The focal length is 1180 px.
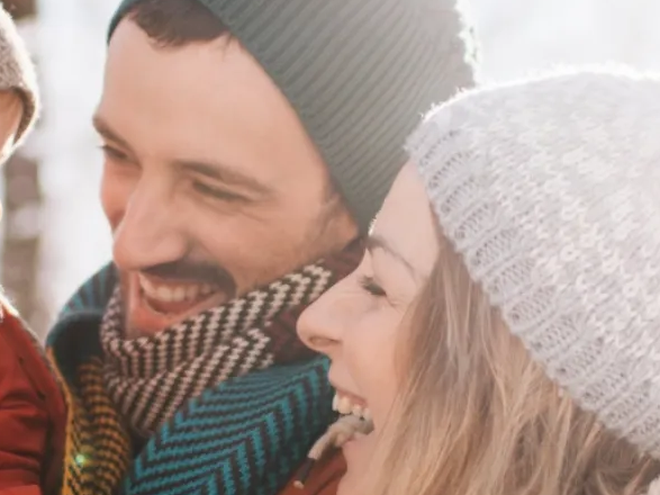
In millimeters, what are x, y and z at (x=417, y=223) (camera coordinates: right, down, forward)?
(121, -34, 1686)

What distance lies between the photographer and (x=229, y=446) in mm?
1951

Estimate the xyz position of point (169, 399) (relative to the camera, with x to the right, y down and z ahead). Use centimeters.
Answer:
(-30, 29, 222)

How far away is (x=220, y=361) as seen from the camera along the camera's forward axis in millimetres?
2151

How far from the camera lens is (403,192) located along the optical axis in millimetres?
1723

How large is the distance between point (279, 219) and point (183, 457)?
0.48 metres

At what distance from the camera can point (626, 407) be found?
63.1 inches

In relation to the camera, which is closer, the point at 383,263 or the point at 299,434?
the point at 383,263

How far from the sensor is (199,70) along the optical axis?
6.91ft

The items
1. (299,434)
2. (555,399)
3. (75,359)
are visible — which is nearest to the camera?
(555,399)

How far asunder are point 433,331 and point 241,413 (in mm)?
476

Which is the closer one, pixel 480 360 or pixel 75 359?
pixel 480 360

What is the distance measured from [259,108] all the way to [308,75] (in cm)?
11

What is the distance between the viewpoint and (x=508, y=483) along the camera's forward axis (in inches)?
65.0

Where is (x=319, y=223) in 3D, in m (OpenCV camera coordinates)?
(-0.02, -0.05, 2.23)

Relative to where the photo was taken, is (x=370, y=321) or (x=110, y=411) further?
(x=110, y=411)

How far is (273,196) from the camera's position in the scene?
2.17 meters

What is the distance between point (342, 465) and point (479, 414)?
397mm

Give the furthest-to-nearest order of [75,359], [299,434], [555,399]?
[75,359] → [299,434] → [555,399]

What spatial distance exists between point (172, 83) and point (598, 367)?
93cm

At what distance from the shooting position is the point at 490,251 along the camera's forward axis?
158cm

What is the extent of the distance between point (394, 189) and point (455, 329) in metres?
0.24

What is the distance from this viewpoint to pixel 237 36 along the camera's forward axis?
2.13 m
